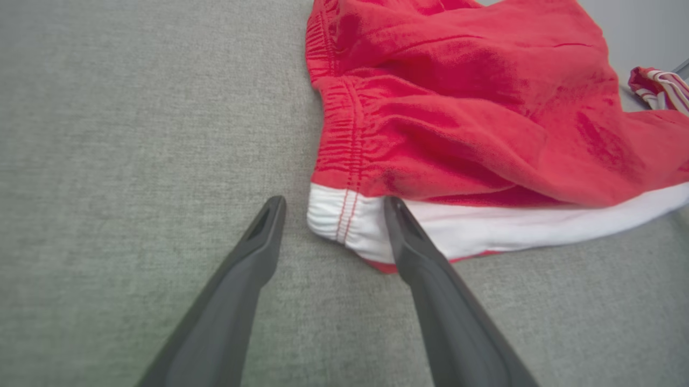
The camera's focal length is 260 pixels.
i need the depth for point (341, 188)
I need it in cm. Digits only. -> 11.2
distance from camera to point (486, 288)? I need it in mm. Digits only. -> 122
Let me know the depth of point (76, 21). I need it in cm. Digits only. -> 14.7
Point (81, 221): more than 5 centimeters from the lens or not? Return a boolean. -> true
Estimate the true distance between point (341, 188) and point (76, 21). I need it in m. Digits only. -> 0.190
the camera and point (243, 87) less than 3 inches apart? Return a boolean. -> false
